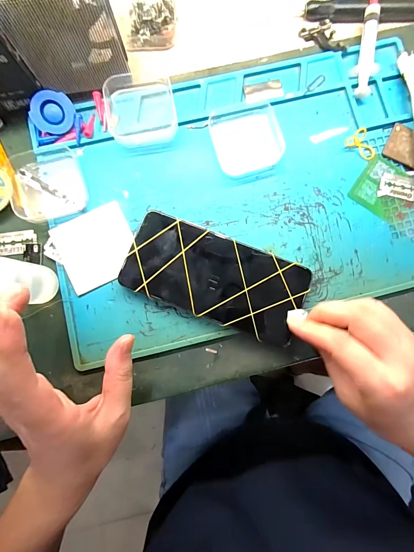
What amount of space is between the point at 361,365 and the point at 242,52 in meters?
0.32

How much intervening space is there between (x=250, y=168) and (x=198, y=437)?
416mm

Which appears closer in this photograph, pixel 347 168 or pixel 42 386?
pixel 42 386

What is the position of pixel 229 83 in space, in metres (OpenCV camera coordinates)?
(0.024, -0.189, 0.291)

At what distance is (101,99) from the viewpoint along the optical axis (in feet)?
0.95

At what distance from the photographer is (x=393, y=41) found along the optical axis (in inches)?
11.29

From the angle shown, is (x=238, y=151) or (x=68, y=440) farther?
(x=238, y=151)

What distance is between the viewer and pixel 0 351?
0.497 feet

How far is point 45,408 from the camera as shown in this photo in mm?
170

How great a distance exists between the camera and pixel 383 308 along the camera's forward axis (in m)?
0.22

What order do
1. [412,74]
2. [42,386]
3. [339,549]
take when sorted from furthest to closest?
[412,74] > [339,549] > [42,386]

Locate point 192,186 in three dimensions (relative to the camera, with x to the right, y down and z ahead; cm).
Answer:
(-1.2, -8.5, 28.1)

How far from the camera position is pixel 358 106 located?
0.920 feet

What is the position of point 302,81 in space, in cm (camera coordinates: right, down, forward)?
(9.7, -19.3, 28.7)

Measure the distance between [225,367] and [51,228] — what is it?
20.3 centimetres

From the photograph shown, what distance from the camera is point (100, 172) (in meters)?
0.29

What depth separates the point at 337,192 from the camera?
27.1cm

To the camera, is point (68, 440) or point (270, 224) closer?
point (68, 440)

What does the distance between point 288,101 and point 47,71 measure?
218mm

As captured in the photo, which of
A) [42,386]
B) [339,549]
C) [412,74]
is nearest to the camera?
[42,386]

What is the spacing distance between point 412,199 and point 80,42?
32.6 cm

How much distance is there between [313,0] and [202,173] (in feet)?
0.70

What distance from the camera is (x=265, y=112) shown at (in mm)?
280
